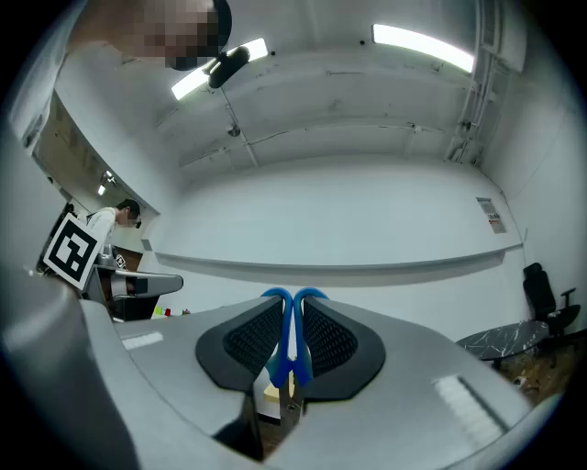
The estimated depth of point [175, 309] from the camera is 1.25 metres.
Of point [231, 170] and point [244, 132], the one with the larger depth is point [231, 170].
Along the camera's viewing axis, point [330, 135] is 1.59 metres out.
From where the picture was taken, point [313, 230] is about 1.25 metres away.
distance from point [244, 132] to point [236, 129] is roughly 0.39 metres
